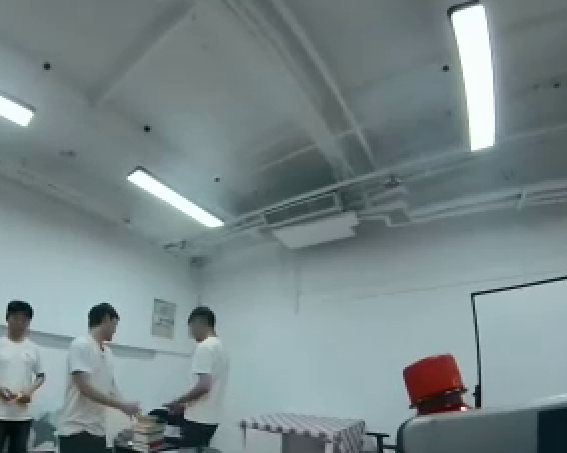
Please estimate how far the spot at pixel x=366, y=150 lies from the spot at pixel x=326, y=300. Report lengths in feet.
about 6.4 ft

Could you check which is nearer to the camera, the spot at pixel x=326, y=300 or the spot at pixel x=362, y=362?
the spot at pixel x=362, y=362

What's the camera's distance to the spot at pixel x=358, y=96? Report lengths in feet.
about 10.3 ft

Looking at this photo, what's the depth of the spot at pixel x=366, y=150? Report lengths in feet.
about 11.8 ft

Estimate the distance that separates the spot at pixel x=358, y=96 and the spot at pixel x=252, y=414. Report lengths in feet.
about 13.8 ft

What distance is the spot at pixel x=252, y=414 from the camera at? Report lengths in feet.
about 12.5 ft

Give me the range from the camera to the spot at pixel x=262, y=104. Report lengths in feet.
about 10.0 ft

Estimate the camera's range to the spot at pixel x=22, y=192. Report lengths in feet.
about 9.6 ft

